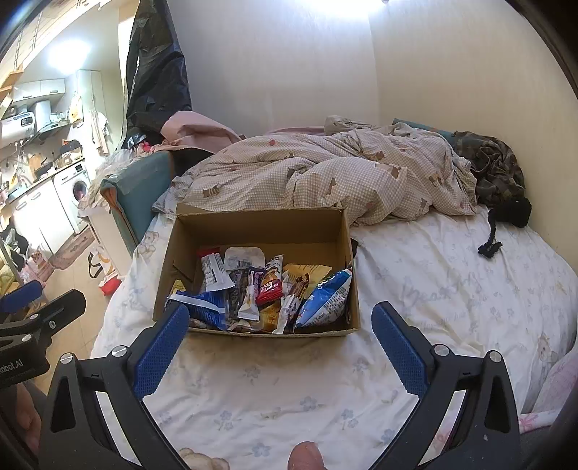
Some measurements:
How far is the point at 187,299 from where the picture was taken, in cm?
About 28.3 centimeters
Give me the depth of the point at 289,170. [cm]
About 64.2 centimeters
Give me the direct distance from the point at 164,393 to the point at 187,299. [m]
About 0.157 meters
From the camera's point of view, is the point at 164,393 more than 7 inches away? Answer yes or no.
Yes
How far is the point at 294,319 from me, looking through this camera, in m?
About 0.279 meters
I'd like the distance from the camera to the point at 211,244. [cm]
About 43.0 centimeters
